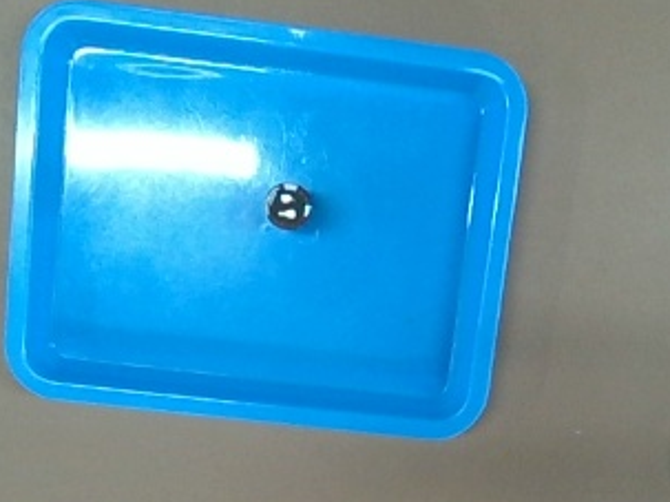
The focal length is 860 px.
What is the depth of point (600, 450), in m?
0.642
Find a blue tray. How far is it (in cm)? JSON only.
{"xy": [147, 284], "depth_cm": 60.4}
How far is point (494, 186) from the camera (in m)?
0.586
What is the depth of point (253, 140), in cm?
59.3
